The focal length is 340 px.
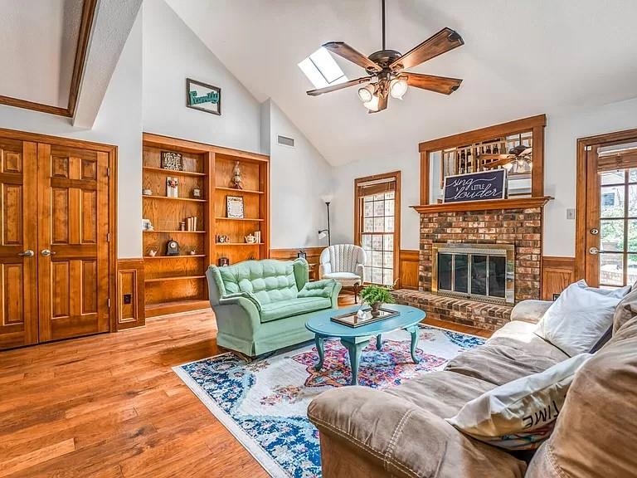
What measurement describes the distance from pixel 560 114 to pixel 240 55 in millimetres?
4499

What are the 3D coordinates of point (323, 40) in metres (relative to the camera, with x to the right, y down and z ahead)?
(0.07, -2.62, 4.42)

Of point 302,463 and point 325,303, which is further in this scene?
point 325,303

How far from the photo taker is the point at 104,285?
3947mm

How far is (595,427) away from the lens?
0.64m

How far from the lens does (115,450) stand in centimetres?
182

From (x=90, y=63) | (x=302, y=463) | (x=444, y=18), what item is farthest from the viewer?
(x=444, y=18)

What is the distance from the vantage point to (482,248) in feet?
15.3

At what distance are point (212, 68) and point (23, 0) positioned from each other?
10.3 feet

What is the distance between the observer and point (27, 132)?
3.49 metres

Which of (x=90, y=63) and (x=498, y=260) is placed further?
(x=498, y=260)

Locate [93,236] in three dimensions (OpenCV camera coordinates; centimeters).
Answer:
(-261, -3, 389)

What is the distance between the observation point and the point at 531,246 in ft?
14.0

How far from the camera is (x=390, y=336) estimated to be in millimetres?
3672

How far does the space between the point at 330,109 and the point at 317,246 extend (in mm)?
2552

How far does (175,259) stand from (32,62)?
9.64 ft

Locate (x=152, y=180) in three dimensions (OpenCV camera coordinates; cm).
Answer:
(-247, -87, 499)

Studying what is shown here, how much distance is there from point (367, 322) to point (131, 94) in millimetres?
3909

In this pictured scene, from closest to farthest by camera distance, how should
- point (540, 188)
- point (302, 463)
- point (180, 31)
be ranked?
point (302, 463)
point (540, 188)
point (180, 31)

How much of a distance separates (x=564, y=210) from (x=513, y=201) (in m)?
0.56

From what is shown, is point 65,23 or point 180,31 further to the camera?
point 180,31

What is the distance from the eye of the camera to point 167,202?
16.8 feet

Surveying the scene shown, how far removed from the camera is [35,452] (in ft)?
5.94
